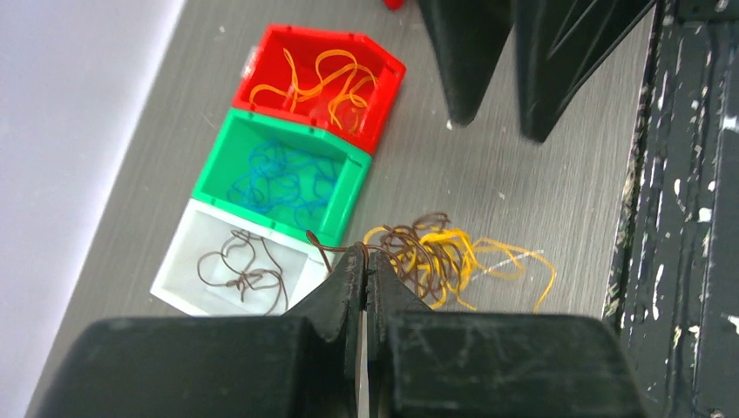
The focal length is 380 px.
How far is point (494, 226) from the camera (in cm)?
41.0
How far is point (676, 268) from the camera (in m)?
0.348
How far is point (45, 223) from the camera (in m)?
0.544
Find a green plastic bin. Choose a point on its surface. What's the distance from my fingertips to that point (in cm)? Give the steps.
Where the fingertips would meet: at (363, 256), depth ≈ 14.9 cm
Green plastic bin: at (253, 131), depth ≈ 48.5 cm
Ahead = object depth − fingertip depth = 48.5 − 14.9 = 33.6 cm
Right of the fingertips ≈ -14.7 cm
Down from the fingertips ≈ -12.2 cm
Straight-line distance = √(ahead² + right² + down²) = √(33.6² + (-14.7)² + (-12.2)²) = 38.7 cm
